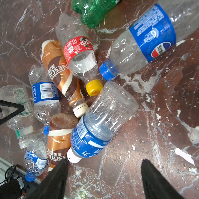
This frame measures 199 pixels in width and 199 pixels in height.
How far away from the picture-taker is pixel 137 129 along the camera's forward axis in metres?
0.194

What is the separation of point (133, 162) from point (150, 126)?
69 mm

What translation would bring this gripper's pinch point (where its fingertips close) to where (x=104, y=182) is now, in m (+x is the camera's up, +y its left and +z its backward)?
(-0.109, -0.008, -0.134)

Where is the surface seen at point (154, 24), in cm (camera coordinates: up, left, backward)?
(8.5, -6.6, -13.4)

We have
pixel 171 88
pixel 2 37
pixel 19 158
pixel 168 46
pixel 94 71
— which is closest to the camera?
pixel 168 46

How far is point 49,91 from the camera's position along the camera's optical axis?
26.4cm

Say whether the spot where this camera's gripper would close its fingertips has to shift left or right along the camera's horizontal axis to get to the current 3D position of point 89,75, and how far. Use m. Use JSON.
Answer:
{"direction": "left", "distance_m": 0.020}

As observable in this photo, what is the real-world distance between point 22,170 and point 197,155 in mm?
508

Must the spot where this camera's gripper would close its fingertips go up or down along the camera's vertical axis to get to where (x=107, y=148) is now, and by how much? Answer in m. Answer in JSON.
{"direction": "down", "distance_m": 0.041}

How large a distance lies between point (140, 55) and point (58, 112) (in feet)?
0.712

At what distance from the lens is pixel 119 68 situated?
0.577ft

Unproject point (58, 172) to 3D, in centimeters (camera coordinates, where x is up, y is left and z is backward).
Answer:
(-4.7, 2.7, -7.7)

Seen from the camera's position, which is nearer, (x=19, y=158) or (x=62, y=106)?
(x=62, y=106)

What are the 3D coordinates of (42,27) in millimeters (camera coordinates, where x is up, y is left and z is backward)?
(207, 173, -353)

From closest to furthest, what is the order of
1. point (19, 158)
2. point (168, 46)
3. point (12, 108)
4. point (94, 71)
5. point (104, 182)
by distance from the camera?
point (168, 46), point (94, 71), point (104, 182), point (12, 108), point (19, 158)

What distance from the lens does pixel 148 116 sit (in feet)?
0.609

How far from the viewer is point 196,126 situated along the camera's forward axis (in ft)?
0.498

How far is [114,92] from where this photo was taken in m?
0.155

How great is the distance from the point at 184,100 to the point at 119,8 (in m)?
0.196

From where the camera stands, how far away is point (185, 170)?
158 millimetres

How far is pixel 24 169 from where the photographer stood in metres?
0.397

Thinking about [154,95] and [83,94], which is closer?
[154,95]

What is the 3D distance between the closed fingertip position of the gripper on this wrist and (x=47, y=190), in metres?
0.044

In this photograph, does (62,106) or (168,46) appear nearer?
(168,46)

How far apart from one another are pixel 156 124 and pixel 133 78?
82mm

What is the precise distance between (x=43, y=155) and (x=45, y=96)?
133 millimetres

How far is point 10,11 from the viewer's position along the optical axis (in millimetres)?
478
